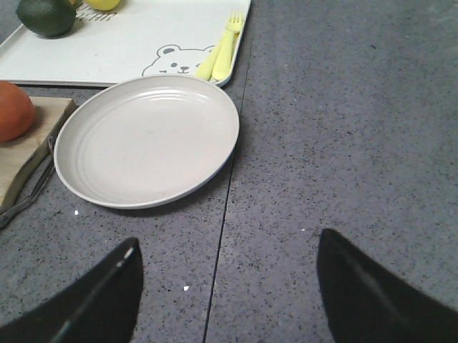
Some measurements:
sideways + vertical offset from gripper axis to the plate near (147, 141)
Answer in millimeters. left 97 mm, down 48 mm
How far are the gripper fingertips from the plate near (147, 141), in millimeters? about 310 mm
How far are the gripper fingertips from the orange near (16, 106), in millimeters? about 366 mm
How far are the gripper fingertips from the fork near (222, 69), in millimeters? about 382 mm
